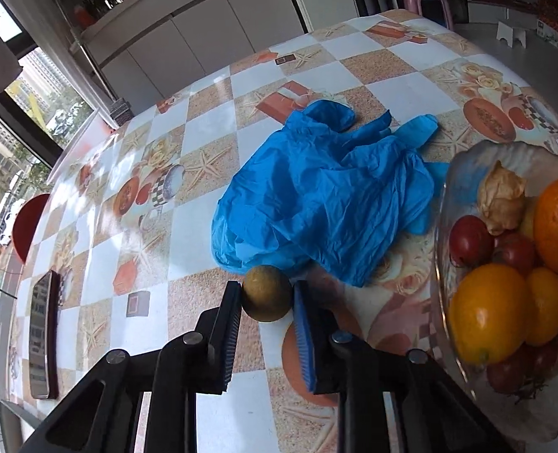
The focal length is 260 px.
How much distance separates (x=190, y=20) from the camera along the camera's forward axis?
35.30 inches

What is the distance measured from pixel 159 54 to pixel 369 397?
1479 millimetres

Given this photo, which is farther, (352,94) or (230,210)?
(352,94)

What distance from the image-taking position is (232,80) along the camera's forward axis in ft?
0.953

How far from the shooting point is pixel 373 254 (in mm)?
116

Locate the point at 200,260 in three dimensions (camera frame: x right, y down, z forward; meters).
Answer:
(-0.052, 0.023, 0.164)

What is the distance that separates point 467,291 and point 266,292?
3.28 inches

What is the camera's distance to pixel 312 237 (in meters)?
0.112

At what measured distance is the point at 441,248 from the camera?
0.239 ft

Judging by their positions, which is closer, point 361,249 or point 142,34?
point 361,249

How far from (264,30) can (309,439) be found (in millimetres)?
1443

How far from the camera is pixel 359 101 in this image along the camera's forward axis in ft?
0.633

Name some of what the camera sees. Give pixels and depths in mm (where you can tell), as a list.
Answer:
- small brown-green round fruit (266, 293): 114 mm
- crumpled blue glove (326, 199): 112 mm
- phone (44, 328)

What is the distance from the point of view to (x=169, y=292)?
0.522ft

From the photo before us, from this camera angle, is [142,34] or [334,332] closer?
[334,332]

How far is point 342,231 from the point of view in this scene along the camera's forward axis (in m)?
0.112

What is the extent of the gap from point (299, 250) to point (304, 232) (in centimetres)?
1.7

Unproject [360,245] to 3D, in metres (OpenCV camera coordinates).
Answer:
(0.039, 0.009, 0.117)
